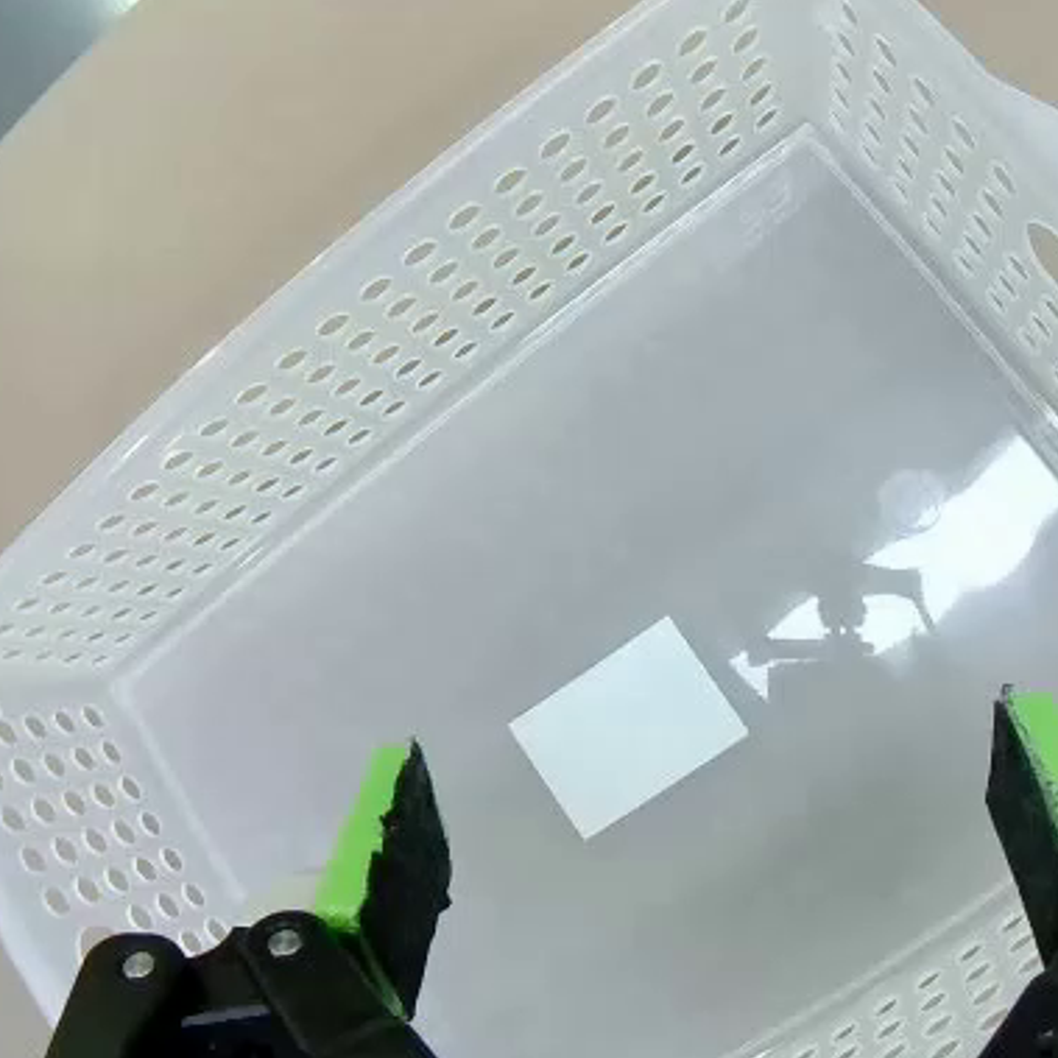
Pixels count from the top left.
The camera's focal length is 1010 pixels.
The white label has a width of 5.2 centimeters.
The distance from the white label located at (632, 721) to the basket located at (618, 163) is 14.1 centimeters.
